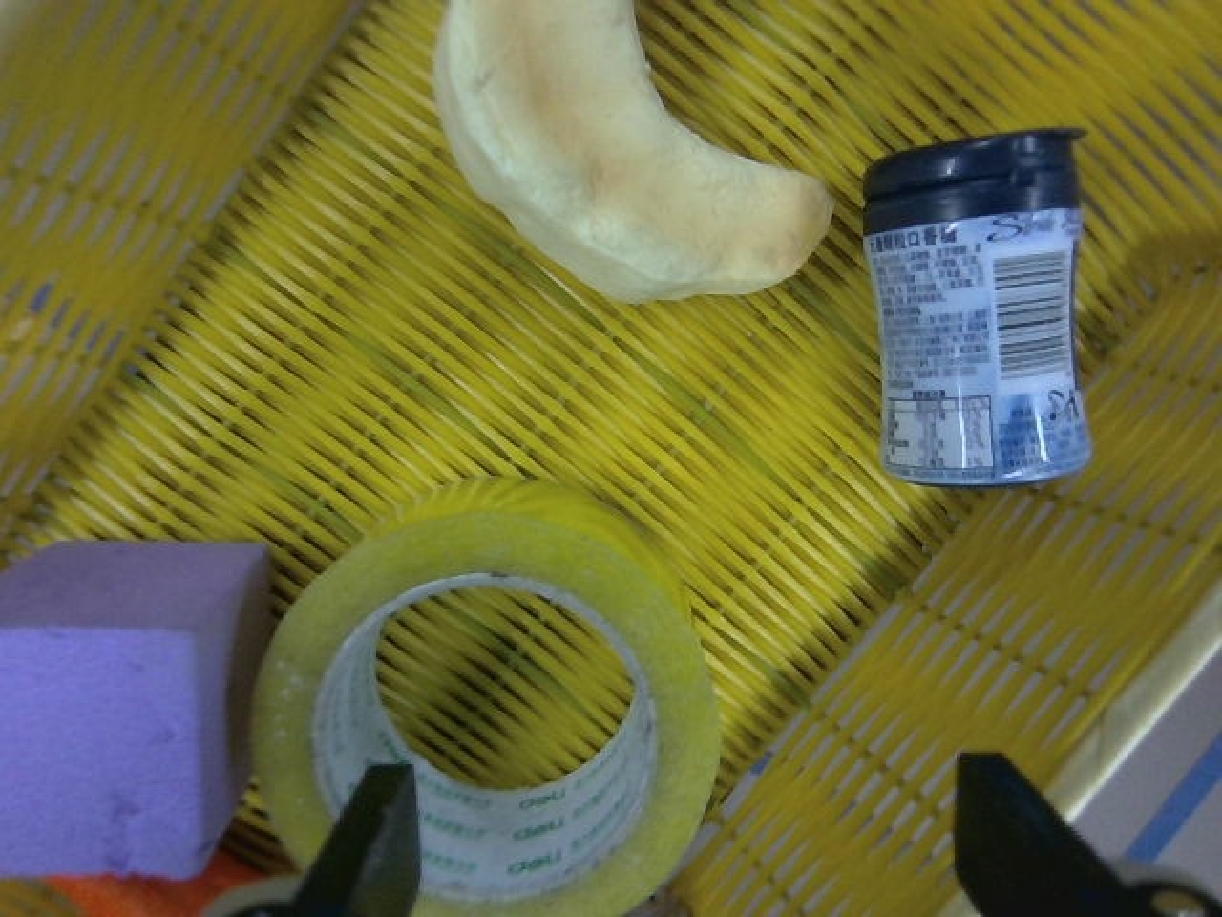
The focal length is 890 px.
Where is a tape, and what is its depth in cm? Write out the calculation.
Location: (587, 841)
Edge pixels: (256, 699), (713, 699)
Size in pixels = 713 - 256 = 457 px
Actual size: about 10.9 cm
Distance from the camera = focal length * actual size / size in pixels = 890 * 10.9 / 457 = 21.2 cm
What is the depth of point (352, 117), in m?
0.24
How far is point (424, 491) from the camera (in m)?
0.26
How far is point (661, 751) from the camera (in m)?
0.22
